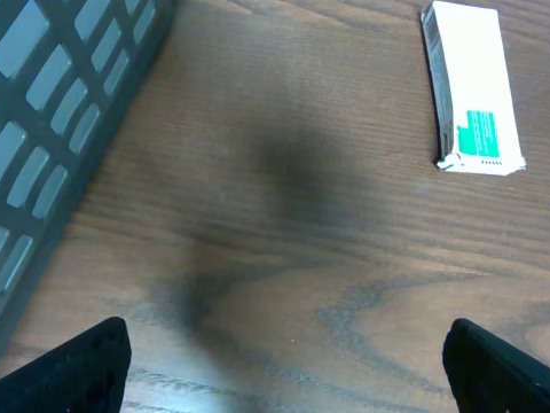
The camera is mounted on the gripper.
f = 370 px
Input: Give me the range from the camera to the spot at x=422, y=72.
Output: 27.3 centimetres
Input: Does the spot at x=465, y=241 sit beyond the 30 centimetres mark from the camera? True or false?
Output: False
Input: What distance separates the spot at x=127, y=44 from the camera?
Output: 19.8 centimetres
Input: Along the viewing direction, how far away is the spot at x=12, y=274?
Output: 17.0 centimetres
Input: what is distance of the spot at x=469, y=49 to the camera
Output: 25.2 centimetres
Input: Guess how far the spot at x=55, y=369 is from the lens.
Output: 6.8 centimetres
Input: How far apart, point to point, are the spot at x=127, y=44 and the spot at x=469, y=49?
Output: 22.0 centimetres
